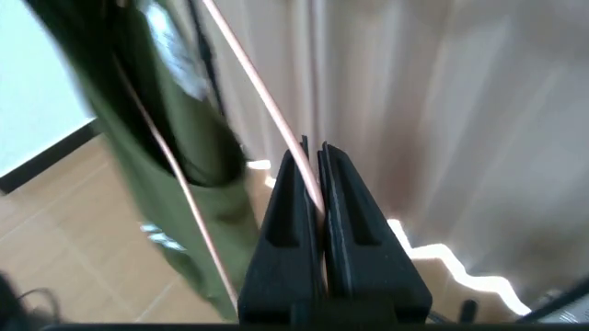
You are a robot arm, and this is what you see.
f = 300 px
Farther one, the spot at pixel (x=439, y=158) or the spot at pixel (x=125, y=291)? Answer in JSON.
Answer:
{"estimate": "spot at pixel (x=125, y=291)"}
Given the spot at pixel (x=165, y=307) and the spot at pixel (x=559, y=166), return the one farther from the camera. Answer in JSON.
Answer:
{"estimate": "spot at pixel (x=165, y=307)"}
So how much further back is the spot at pixel (x=237, y=24) than the spot at pixel (x=511, y=87), then (centimetres)? Roughly is fine. Answer in JSON.
Answer:
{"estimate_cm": 20}
What distance is there between the spot at pixel (x=559, y=166) and the spot at pixel (x=405, y=154) (centimetres)? Roughly is fine. Answer in JSON.
Answer:
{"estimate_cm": 31}
What distance is the spot at pixel (x=405, y=154) from the camera at (centimetres)? Roughly is fine. Answer in JSON.
Answer:
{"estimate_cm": 80}
Work out how far the spot at pixel (x=125, y=291) is from the spot at pixel (x=165, y=307). Report lengths in centimetres. Roughly is fine. Answer in JSON.
Answer:
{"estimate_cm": 17}
